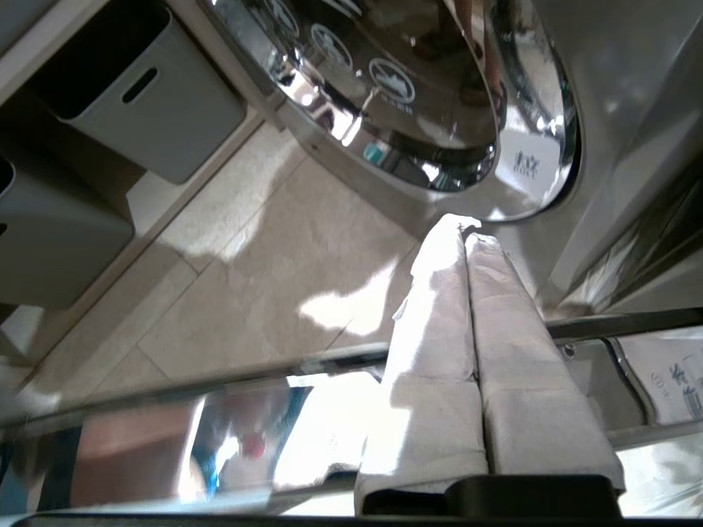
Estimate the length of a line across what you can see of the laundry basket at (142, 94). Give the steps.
Real span ≈ 32.0 cm
Edge pixels: (98, 140), (193, 44)
Span in pixels = √((193 - 98)² + (140 - 44)²) = 135 px
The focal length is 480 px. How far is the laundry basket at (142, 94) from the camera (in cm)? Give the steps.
Depth = focal length · real span / span in pixels = 480 · 32.0 / 135 = 113.8 cm
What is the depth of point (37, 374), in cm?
130.4
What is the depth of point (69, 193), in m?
1.172
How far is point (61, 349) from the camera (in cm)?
131.4
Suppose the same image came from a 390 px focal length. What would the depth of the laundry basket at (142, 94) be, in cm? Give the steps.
Depth = focal length · real span / span in pixels = 390 · 32.0 / 135 = 92.4 cm
